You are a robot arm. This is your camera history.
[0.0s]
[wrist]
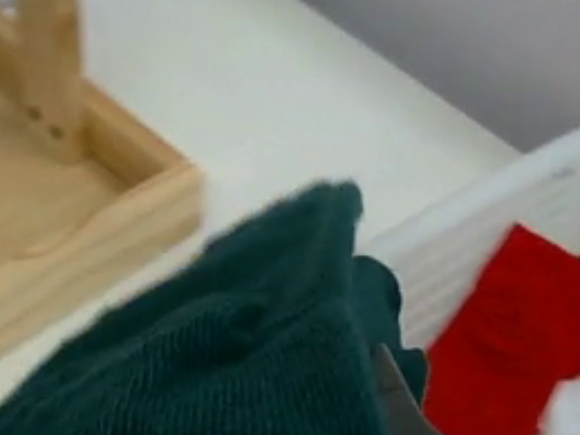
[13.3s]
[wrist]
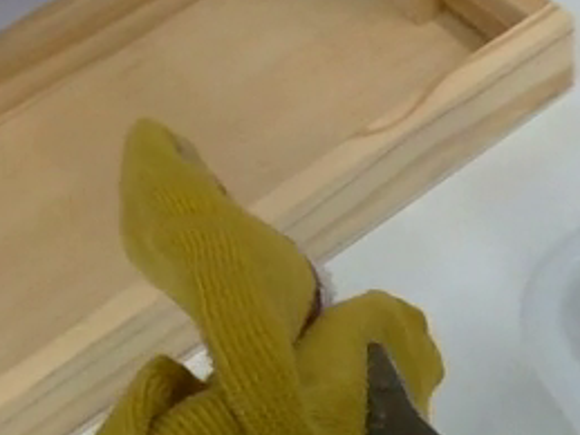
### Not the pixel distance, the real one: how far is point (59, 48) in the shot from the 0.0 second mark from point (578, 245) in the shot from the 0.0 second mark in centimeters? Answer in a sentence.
Measured in 3D, the distance from point (59, 48) in the shot from the 0.0 second mark to point (578, 245) in the shot from the 0.0 second mark is 34.2 centimeters.

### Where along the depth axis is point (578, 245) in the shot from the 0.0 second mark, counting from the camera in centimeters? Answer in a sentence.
Measured from the camera, point (578, 245) in the shot from the 0.0 second mark is 55.0 centimeters away.

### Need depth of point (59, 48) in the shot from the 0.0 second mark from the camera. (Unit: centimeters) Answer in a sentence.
The depth of point (59, 48) in the shot from the 0.0 second mark is 53.0 centimeters.

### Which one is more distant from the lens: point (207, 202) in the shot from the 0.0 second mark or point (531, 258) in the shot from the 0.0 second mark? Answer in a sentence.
Ranking point (207, 202) in the shot from the 0.0 second mark and point (531, 258) in the shot from the 0.0 second mark by depth, the farther comes out as point (207, 202) in the shot from the 0.0 second mark.

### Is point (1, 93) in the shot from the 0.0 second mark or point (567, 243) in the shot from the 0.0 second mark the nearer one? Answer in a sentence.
In the comparison between point (1, 93) in the shot from the 0.0 second mark and point (567, 243) in the shot from the 0.0 second mark, the closer to the camera is point (567, 243) in the shot from the 0.0 second mark.

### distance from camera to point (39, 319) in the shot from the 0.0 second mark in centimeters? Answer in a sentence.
The estimated depth of point (39, 319) in the shot from the 0.0 second mark from the camera is 49.7 centimeters.

